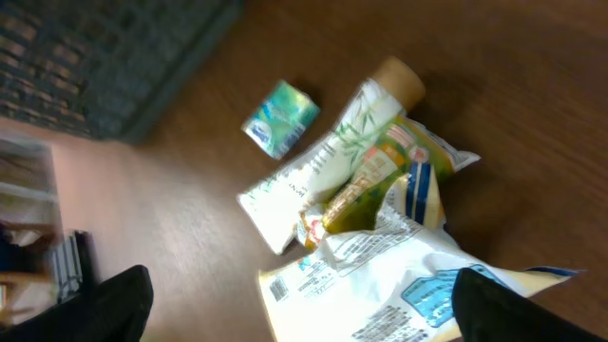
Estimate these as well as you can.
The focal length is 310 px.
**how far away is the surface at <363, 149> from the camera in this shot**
About 28cm.

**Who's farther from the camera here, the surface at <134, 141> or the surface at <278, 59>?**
The surface at <134, 141>.

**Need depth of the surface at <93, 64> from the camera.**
About 40cm.

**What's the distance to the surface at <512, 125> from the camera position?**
About 25cm.

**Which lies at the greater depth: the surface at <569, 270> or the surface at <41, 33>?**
The surface at <41, 33>.

